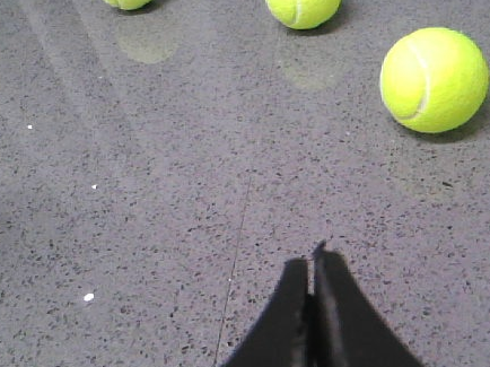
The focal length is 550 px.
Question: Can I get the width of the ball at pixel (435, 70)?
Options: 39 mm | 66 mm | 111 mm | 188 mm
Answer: 66 mm

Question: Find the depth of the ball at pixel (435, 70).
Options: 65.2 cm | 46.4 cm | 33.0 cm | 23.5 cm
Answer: 33.0 cm

